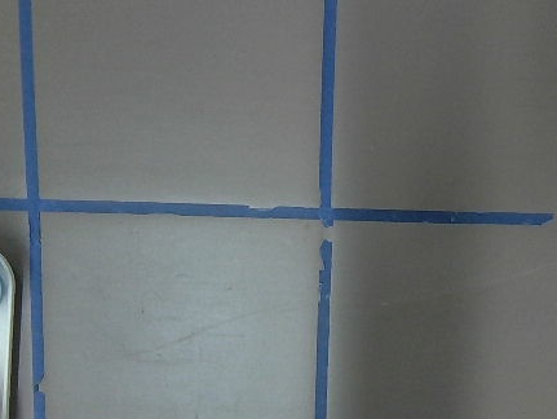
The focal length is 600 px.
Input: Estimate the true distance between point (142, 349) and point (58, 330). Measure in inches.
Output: Best guess: 2.9 in.
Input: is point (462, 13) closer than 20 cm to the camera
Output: No
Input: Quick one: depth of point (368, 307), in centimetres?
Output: 49.4 cm from the camera.
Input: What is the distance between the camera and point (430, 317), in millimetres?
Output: The depth is 490 mm.
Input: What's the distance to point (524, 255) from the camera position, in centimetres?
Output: I'd estimate 48.1 cm.
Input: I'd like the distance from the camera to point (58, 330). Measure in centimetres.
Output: Roughly 51.6 cm.
